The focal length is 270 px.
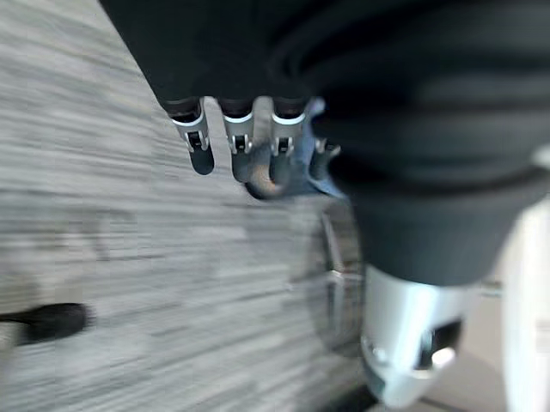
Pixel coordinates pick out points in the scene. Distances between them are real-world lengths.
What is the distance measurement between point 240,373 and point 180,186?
1.864 ft

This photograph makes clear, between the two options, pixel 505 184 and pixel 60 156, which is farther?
pixel 60 156

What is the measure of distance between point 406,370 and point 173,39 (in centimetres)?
9.5

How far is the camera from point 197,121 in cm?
13.9

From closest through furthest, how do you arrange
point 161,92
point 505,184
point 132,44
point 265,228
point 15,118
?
point 505,184 → point 132,44 → point 161,92 → point 15,118 → point 265,228

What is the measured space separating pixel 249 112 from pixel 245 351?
0.81 metres

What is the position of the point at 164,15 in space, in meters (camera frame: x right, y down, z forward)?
(-0.024, -0.043, 0.056)

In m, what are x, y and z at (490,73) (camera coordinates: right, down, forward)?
(0.030, -0.021, 0.039)

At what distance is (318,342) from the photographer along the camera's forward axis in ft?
3.40

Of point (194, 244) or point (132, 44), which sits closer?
point (132, 44)

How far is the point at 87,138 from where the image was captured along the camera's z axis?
518 millimetres

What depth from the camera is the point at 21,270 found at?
1.512ft

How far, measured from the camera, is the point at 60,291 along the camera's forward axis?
500 millimetres

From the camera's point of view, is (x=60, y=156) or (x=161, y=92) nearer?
(x=161, y=92)

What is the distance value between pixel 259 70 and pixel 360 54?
0.03 metres

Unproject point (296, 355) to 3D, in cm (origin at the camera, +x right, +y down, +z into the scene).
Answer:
(5.3, 47.6, 95.4)

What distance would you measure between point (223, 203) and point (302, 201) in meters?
0.32

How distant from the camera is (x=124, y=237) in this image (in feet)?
1.87

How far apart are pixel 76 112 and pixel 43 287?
1.076 feet

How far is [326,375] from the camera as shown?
3.558 ft

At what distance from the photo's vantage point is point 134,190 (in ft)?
1.89

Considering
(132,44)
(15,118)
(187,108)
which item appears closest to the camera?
(132,44)

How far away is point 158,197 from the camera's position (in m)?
0.61
